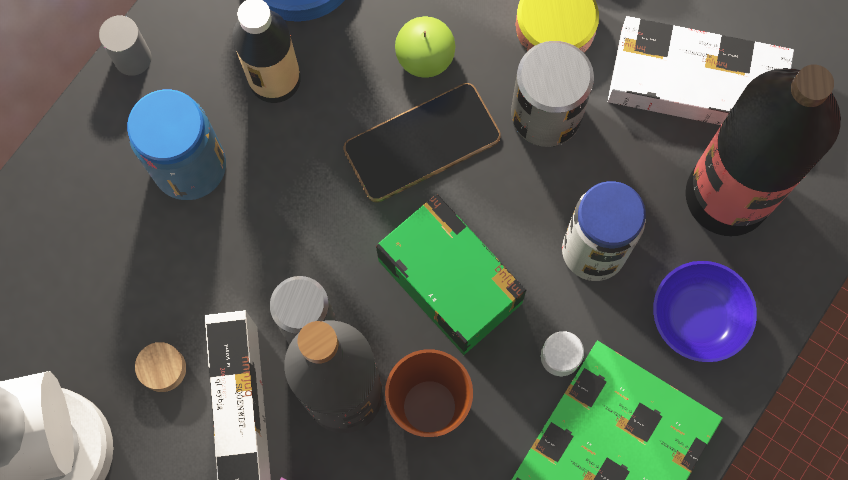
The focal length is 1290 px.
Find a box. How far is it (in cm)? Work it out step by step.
Location: (687, 69)
Edge pixels: (692, 118), (709, 33)
Apparent span = sqrt((709 - 692)^2 + (118 - 33)^2) = 87 px
Actual span: about 8.9 cm
Distance from the camera = focal length * actual span / apparent span = 1290 * 8.9 / 87 = 132.0 cm
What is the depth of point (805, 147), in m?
1.070
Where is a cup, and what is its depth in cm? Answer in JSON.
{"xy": [429, 393], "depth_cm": 126.8}
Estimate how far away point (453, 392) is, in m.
1.256
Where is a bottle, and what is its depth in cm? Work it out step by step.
Location: (764, 149)
Edge pixels: (728, 114), (800, 180)
Apparent span = sqrt((800 - 728)^2 + (180 - 114)^2) = 98 px
Actual span: about 8.7 cm
Distance from the camera = focal length * actual span / apparent span = 1290 * 8.7 / 98 = 114.5 cm
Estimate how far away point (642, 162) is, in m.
1.330
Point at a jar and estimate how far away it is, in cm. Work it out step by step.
Location: (176, 144)
Edge pixels: (144, 166), (209, 123)
Apparent span = sqrt((209 - 144)^2 + (166 - 123)^2) = 78 px
Actual span: about 7.3 cm
Distance from the camera = focal length * actual span / apparent span = 1290 * 7.3 / 78 = 120.7 cm
